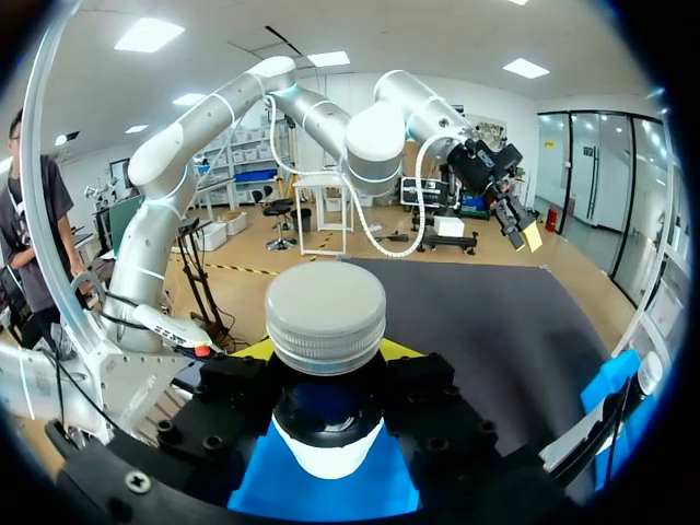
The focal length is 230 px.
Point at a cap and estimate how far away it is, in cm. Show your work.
Location: (326, 314)
Edges: (266, 319), (385, 319)
Size in pixels = 385 - 266 = 119 px
True size ≈ 4.1 cm
Distance from the camera = focal length · true size / size in pixels = 230 · 4.1 / 119 = 7.9 cm
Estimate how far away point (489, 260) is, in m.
2.140
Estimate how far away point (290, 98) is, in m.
0.468
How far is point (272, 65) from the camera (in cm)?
40.5
